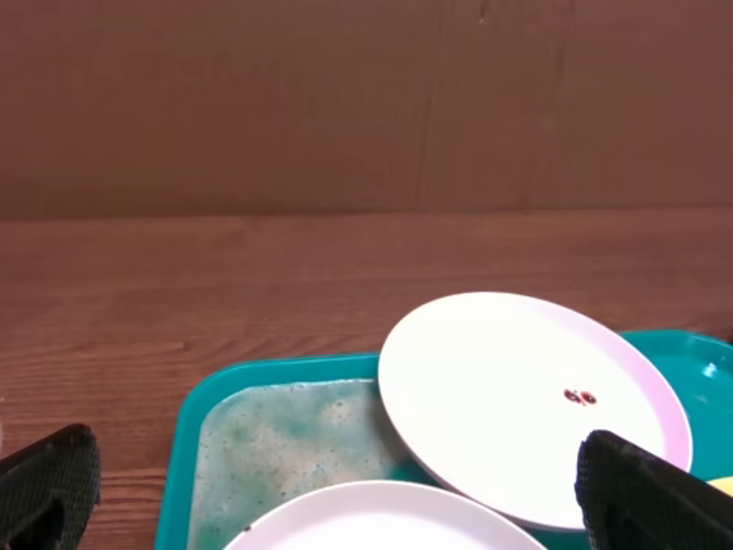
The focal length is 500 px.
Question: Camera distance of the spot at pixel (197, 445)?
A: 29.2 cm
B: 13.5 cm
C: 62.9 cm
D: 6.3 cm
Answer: A

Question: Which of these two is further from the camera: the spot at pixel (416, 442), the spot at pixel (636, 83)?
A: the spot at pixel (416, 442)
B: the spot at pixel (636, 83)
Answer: B

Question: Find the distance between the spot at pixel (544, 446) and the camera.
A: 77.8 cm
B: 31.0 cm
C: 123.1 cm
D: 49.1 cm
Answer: B

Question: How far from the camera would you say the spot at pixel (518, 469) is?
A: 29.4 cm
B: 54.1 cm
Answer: A

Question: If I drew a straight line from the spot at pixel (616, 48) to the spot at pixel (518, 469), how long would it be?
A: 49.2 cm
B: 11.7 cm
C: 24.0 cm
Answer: A

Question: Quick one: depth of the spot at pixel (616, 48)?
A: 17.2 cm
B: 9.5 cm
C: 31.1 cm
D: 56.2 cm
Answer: D

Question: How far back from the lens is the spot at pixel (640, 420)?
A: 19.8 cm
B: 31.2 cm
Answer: B

